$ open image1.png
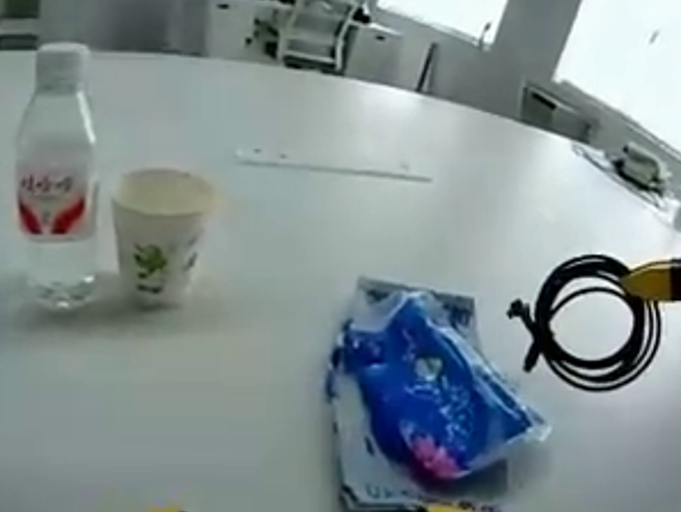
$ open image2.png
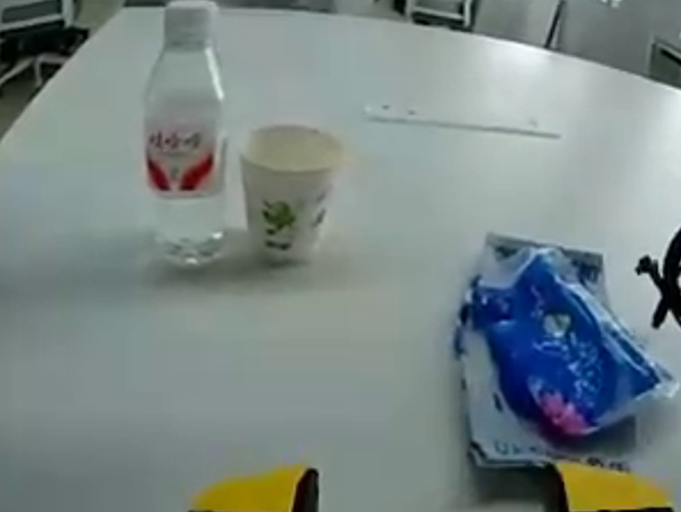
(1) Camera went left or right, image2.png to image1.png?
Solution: Right
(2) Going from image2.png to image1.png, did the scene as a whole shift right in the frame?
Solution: No
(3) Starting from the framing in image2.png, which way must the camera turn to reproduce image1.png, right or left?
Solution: Right
